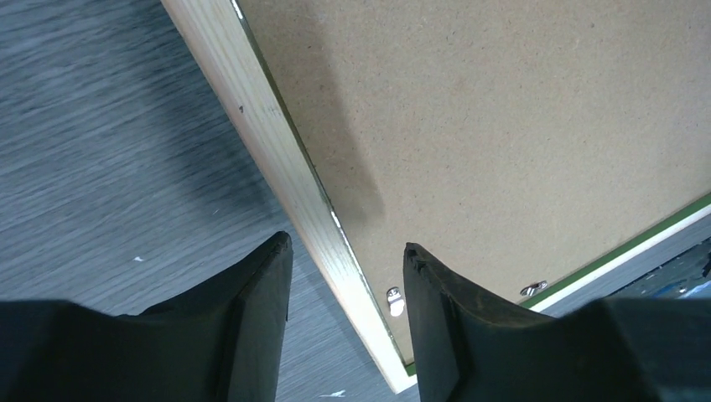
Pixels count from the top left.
Estimate the real-world distance between the surface at column 21, row 118 and the surface at column 229, row 178. [cm] Just the number. 6.2
Please report the distance between the lens and the surface at column 229, row 178. [cm] Just the number. 14.0
Tell me the distance between the camera and the surface at column 21, row 118. [cm] Just the number. 10.5
Is it the surface at column 481, row 131 or the surface at column 307, row 22 that's farther from the camera? surface at column 481, row 131
